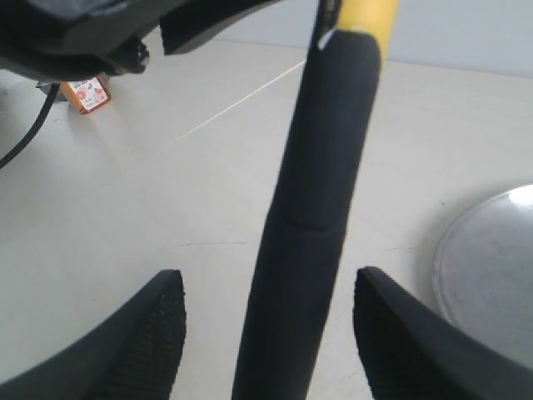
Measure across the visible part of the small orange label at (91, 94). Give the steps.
True size ≈ 10.6 cm
Edges: (67, 99), (109, 91)
Apparent size = √((109 − 67)² + (99 − 91)²) = 43 px
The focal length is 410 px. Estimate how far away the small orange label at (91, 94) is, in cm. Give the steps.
Depth = focal length × true size / apparent size = 410 × 10.6 / 43 = 101.1 cm
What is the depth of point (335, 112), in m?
0.081
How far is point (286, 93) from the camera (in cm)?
70.2
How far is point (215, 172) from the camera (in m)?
0.574
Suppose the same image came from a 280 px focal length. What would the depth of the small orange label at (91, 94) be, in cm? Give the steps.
Depth = focal length × true size / apparent size = 280 × 10.6 / 43 = 69.0 cm
